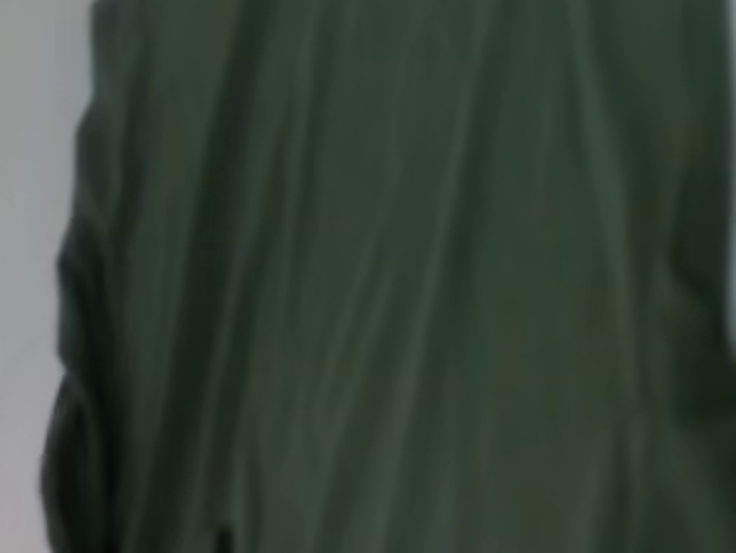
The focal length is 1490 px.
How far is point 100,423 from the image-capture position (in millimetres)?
716

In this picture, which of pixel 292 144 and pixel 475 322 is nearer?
pixel 475 322

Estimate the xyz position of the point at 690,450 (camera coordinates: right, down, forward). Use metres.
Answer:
(0.069, 0.037, 0.318)

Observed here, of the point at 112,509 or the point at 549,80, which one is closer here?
the point at 549,80

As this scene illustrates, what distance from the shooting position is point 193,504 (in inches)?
23.51

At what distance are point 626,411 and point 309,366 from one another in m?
0.195

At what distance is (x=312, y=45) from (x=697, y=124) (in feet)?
0.872

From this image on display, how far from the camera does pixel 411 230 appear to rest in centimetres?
48.7

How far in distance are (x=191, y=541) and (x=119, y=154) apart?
0.268 metres

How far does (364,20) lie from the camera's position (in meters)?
0.562

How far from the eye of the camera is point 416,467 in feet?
1.466

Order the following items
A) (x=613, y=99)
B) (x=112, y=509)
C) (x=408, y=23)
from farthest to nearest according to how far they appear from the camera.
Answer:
(x=112, y=509)
(x=408, y=23)
(x=613, y=99)

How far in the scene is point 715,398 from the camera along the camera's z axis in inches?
12.64

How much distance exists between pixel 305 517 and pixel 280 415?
0.165ft

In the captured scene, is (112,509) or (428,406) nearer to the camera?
(428,406)

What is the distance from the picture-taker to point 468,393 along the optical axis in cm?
43.0

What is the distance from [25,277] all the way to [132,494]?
0.312 meters

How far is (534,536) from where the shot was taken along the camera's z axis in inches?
15.03

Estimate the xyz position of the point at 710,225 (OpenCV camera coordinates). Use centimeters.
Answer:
(8.0, -1.2, 34.4)

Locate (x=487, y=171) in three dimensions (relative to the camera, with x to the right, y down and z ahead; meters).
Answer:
(0.036, -0.032, 0.449)

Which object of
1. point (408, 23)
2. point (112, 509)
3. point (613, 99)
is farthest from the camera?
point (112, 509)

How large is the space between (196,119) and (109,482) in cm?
16.9

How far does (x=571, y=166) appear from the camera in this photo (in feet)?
1.332
